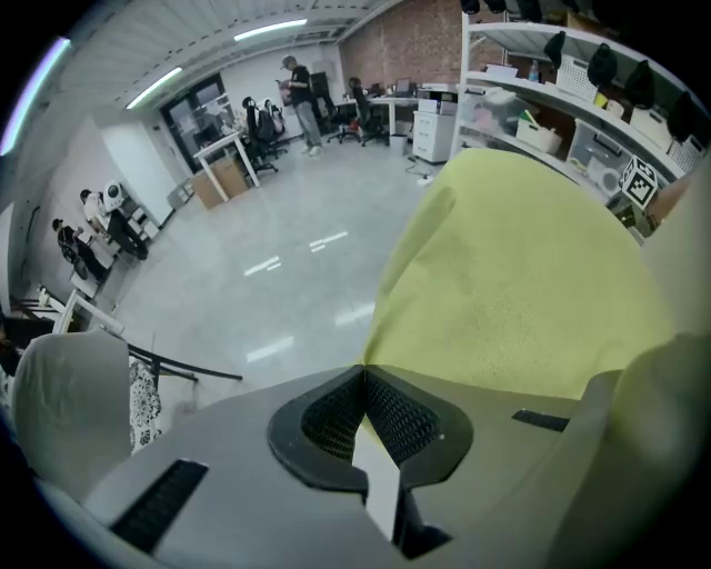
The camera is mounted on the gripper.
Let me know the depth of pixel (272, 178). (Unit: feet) 6.4
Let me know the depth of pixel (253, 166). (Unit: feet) 6.5
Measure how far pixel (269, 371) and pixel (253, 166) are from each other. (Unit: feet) 9.2
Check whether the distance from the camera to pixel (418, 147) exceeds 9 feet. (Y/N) N
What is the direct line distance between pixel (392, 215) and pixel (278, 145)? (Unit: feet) 14.6
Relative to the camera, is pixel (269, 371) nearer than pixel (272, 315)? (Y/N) Y
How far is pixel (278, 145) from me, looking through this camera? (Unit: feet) 11.0
